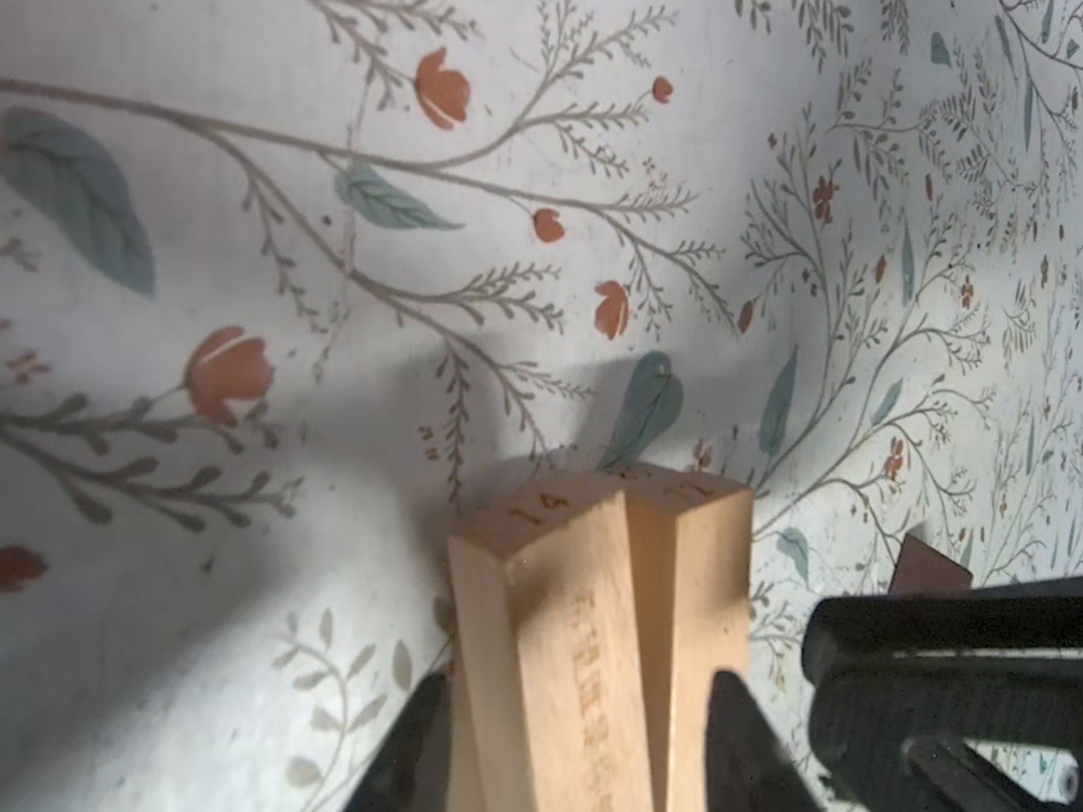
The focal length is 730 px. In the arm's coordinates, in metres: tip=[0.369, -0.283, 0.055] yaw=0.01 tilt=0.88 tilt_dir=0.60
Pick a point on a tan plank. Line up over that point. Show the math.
Tan plank: at (544, 581)
Going straight down, the gripper lands at: (494, 677)
Offset right in the picture ≈ 0.007 m
Offset up in the picture ≈ 0.012 m
Picture right, in the arm's axes = (cos(yaw), sin(yaw)) = (cos(0.01), sin(0.01)) = (1.000, 0.010)
Picture up, in the arm's axes = (-sin(yaw), cos(yaw)) = (-0.010, 1.000)
Move = offset right · picture right + offset up · picture up = 0.007 · (1.000, 0.010) + 0.012 · (-0.010, 1.000) = (0.007, 0.012) m
New position = tip + move = (0.369, -0.283) + (0.007, 0.012) = (0.376, -0.271) m
Distance to move = √(0.007² + 0.012²) = 0.014 m
Lined up to begin with (within 0.02 m)? 0.014 < 0.02, so yes
